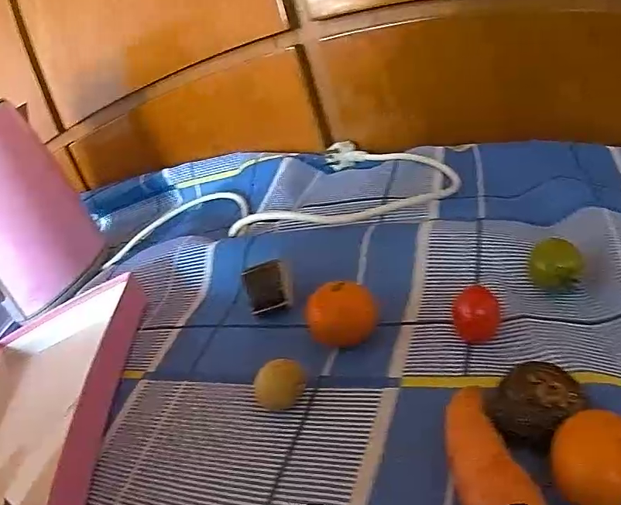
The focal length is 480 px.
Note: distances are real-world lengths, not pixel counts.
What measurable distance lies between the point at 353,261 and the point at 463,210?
100 mm

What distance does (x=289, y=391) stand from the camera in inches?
8.96

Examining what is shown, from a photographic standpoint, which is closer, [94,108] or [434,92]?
[434,92]

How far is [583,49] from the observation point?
1.232ft

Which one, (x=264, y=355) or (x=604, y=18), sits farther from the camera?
(x=604, y=18)

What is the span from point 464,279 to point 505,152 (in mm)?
196

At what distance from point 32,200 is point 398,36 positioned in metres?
0.390

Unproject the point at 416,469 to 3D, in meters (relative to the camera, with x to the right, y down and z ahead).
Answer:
(0.043, 0.090, 0.179)

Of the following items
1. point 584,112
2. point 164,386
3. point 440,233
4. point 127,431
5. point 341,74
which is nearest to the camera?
point 127,431

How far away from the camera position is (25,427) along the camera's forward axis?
30.4 centimetres

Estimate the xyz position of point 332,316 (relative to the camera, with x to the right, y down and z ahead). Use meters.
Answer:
(0.012, 0.034, 0.253)

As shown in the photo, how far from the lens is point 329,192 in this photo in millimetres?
436

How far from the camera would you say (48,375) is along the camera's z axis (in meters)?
0.351

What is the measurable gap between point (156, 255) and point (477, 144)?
31.7cm

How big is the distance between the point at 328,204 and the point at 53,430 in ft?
0.922

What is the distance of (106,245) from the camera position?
522 millimetres

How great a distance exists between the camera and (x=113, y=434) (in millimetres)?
261

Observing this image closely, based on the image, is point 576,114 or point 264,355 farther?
point 576,114

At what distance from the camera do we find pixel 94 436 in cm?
24.9

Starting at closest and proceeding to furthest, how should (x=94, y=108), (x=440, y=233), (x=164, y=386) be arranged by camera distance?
1. (x=164, y=386)
2. (x=440, y=233)
3. (x=94, y=108)

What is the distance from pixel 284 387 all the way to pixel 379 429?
5.2 cm

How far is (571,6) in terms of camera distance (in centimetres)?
36.0

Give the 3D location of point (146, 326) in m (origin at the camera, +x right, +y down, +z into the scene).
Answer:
(-0.129, 0.050, 0.355)
